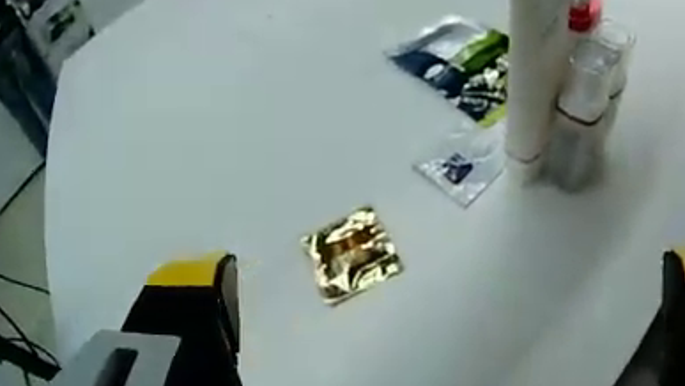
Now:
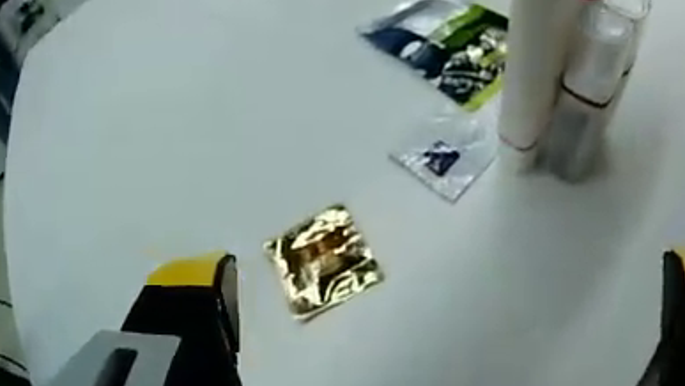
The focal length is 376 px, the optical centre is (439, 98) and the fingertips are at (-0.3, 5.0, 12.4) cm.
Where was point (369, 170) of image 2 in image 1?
[392, 178]
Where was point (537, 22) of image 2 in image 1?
[531, 56]
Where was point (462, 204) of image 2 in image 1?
[474, 209]
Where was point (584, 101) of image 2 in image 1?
[577, 121]
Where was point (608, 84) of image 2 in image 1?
[596, 106]
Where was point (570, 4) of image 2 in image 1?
[561, 39]
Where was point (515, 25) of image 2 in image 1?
[514, 59]
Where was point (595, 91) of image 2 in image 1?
[586, 112]
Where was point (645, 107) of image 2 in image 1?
[643, 124]
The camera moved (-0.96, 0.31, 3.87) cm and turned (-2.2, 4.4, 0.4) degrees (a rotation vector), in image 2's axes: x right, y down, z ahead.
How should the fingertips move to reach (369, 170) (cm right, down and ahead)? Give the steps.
Same point in image 1: (392, 178)
Lens distortion: small
Without the rotation = (392, 178) rotated by (2.2, -4.4, -0.4) degrees = (363, 164)
Shift in x = 363 - 369 = -6 px, too small to triangulate
Depth ~ 26.0 cm
Right of the camera = (x - centre x) * depth / focal length = (369 - 439) * 26.0 / 376 = -4.8 cm
Down from the camera = (y - centre y) * depth / focal length = (170 - 98) * 26.0 / 376 = 5.0 cm
From the fingertips = (right, down, depth) - fingertips = (-4.8, 5.0, 26.0) - (-0.3, 5.0, 12.4) = (-4.5, 0.0, 13.6) cm
If I closed now, would that point be between the fingertips? no
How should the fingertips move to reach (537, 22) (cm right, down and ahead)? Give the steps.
Same point in image 1: (531, 56)
Lens distortion: small
Without the rotation = (531, 56) rotated by (2.2, -4.4, -0.4) degrees = (501, 42)
Shift in x = 501 - 537 = -36 px
Pixels from centre = 501 - 439 = 62 px
Depth = (focal length * move right - pixels from centre * move ahead) / shift = (376 * (-0.96) - 62 * 3.87) / (-36) = (-360.96 - 239.94) / (-36) = -600.9 / (-36) = 16.7 cm
Right of the camera ~ 4.5 cm
Down from the camera ~ -3.5 cm
From the fingertips = (right, down, depth) - fingertips = (4.5, -3.5, 16.7) - (-0.3, 5.0, 12.4) = (4.8, -8.5, 4.3) cm
If I closed now, would that point be between the fingertips? no
